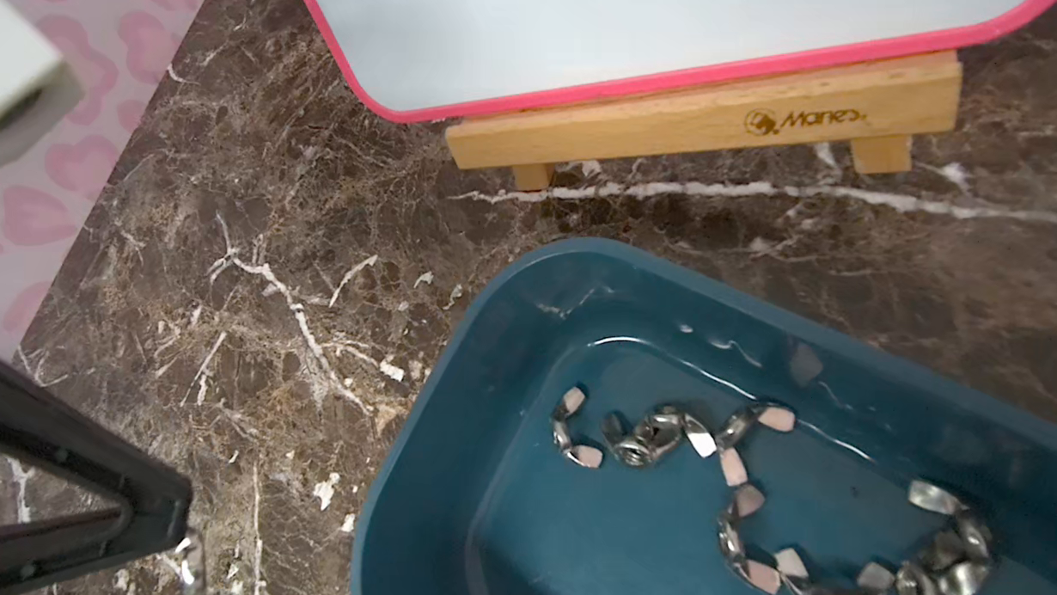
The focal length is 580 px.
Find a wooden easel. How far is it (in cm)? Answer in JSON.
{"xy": [704, 128], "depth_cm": 21.4}
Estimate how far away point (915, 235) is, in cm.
21.9
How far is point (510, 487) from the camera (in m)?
0.260
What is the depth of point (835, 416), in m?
0.204
